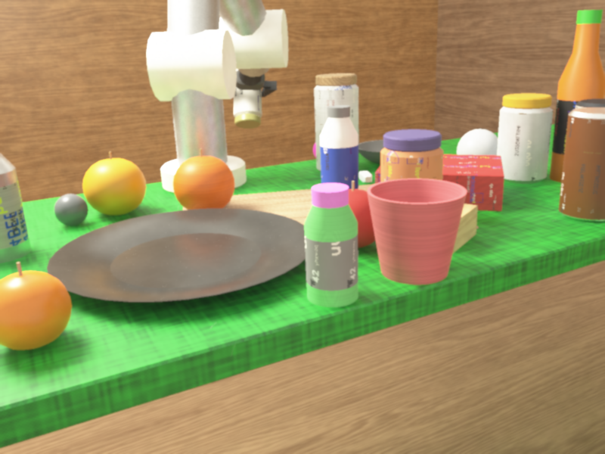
<question>Checking: how far is the bottle at (339, 148) from the spot at pixel (419, 399)? Use meters. A rough figure will do.</question>
<answer>0.95</answer>
<question>1.5 m — is the ball at (70, 209) closer than that to the camera?</question>
<answer>yes</answer>
<question>Estimate the distance from the camera to the cup at (416, 227). Use meters. A rough figure will do.</question>
<answer>0.49</answer>
